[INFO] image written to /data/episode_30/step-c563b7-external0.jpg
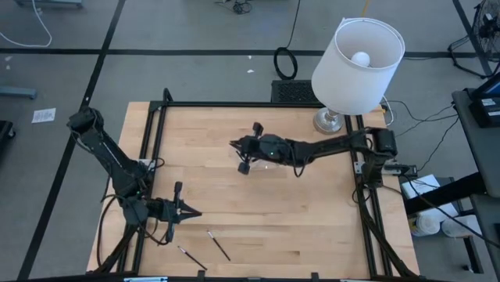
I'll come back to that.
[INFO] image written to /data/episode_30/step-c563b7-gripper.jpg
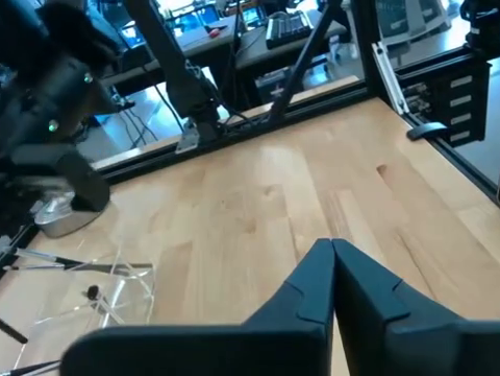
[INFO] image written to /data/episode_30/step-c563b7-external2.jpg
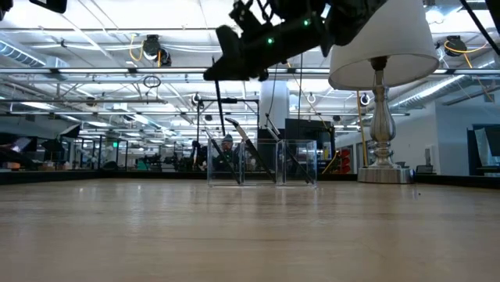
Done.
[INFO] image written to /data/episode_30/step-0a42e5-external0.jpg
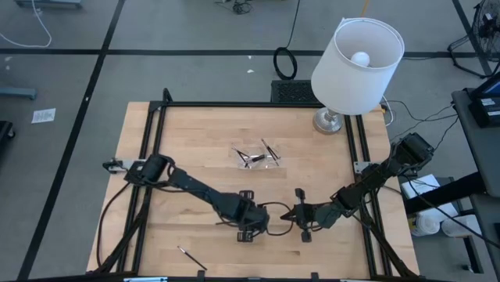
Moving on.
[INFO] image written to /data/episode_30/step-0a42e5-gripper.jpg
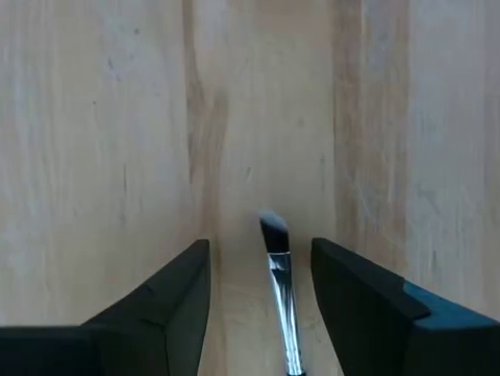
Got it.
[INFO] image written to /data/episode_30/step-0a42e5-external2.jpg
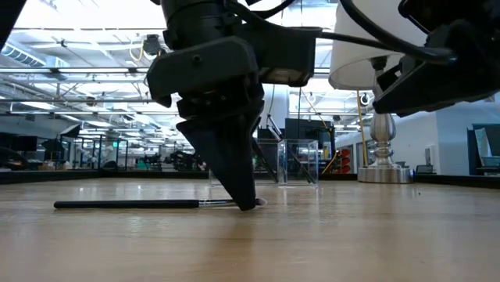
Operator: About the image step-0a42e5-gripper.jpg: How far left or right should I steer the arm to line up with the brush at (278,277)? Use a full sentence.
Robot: The left-right offset of the brush at (278,277) with respect to the end effector is 0.7 cm right.
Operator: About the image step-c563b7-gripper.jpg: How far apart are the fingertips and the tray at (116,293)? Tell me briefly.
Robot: Distance from the fingertips to the tray at (116,293): 42.1 cm.
